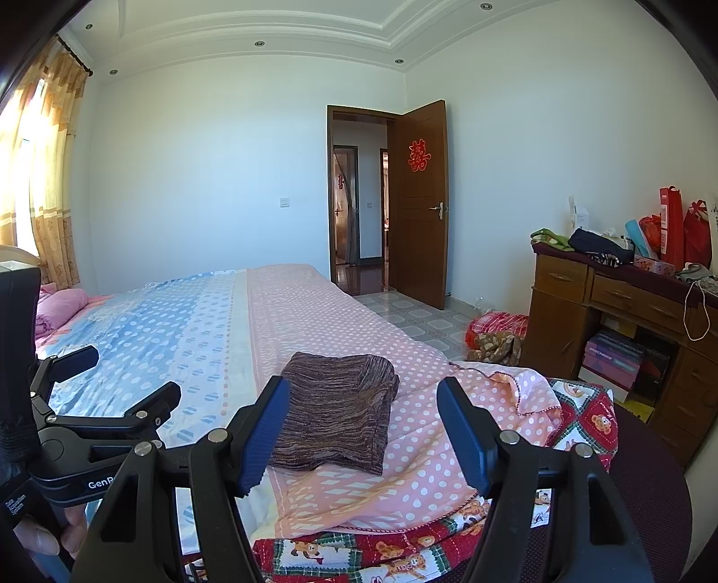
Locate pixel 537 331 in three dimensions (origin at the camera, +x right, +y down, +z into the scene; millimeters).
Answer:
(878, 111, 1178)

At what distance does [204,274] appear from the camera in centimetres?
154.4

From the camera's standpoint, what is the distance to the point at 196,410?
0.411 metres

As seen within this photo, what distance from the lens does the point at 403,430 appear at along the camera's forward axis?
376mm

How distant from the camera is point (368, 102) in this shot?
7.711 feet

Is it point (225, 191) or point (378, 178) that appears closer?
point (225, 191)

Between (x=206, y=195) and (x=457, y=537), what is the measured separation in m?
2.684

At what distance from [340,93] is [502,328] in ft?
8.832

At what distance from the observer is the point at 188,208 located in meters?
2.001

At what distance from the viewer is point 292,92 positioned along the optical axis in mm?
2029

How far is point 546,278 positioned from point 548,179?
0.875 m

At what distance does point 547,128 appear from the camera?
1.230 metres

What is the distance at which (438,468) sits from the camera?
284 mm

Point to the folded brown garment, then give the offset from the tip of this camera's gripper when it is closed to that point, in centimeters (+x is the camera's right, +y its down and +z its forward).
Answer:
(337, 417), offset (-3.7, 12.1, 25.3)

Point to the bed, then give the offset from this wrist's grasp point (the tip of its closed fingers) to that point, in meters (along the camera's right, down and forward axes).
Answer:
(313, 314), offset (-0.154, -0.022, 0.744)

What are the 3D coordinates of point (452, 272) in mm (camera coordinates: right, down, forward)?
(833, -341, 2437)

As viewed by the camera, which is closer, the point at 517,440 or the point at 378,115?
the point at 517,440

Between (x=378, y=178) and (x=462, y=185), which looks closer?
(x=462, y=185)

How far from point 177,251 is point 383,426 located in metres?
2.494
